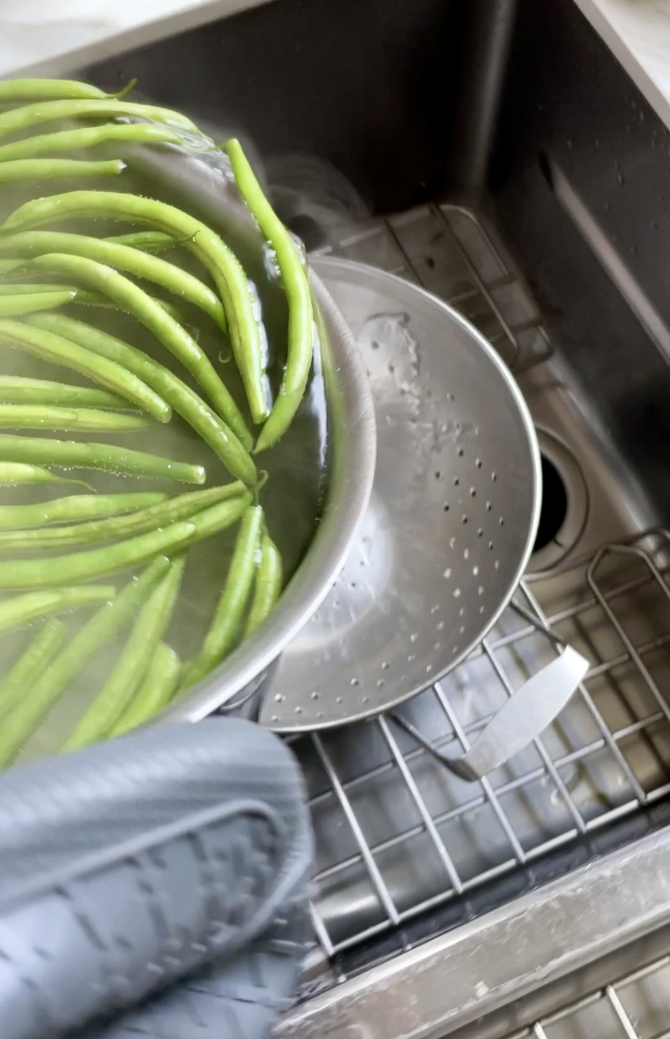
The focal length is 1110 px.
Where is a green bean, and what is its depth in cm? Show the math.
Position in the image: (294, 298)
Edges: (238, 143), (282, 435)
Apparent size = sqrt((282 - 238)^2 + (435 - 143)^2) = 295 px
True size ≈ 12.7 cm
Depth = focal length * true size / apparent size = 1110 * 12.7 / 295 = 47.8 cm
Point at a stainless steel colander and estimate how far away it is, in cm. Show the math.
Position in the image: (423, 525)
Edges: (439, 300), (465, 770)
Apparent size = sqrt((465 - 439)^2 + (770 - 300)^2) = 471 px
True size ≈ 24.5 cm
Depth = focal length * true size / apparent size = 1110 * 24.5 / 471 = 57.7 cm
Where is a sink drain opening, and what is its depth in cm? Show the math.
Position in the image: (558, 504)
Edges: (555, 565), (561, 442)
Apparent size = sqrt((561 - 555)^2 + (565 - 442)^2) = 123 px
True size ≈ 7.2 cm
Depth = focal length * true size / apparent size = 1110 * 7.2 / 123 = 65.0 cm
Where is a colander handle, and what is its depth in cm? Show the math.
Position in the image: (513, 719)
Edges: (447, 767), (588, 665)
Apparent size = sqrt((588 - 447)^2 + (767 - 665)^2) = 174 px
True size ≈ 7.9 cm
Depth = focal length * true size / apparent size = 1110 * 7.9 / 174 = 50.4 cm
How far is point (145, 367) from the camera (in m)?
0.48
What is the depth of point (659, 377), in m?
0.60
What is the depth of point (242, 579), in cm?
45.9
